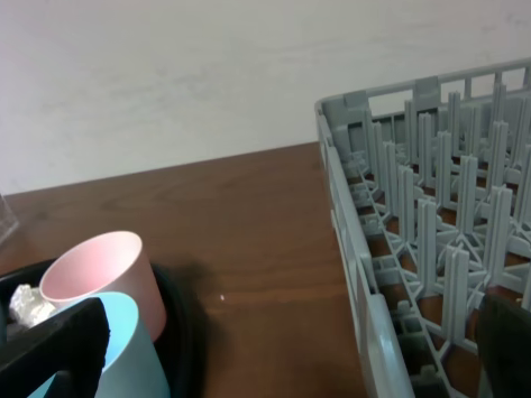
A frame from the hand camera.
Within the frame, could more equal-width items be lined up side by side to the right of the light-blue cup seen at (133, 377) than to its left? yes
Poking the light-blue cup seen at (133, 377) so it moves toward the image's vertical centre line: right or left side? left
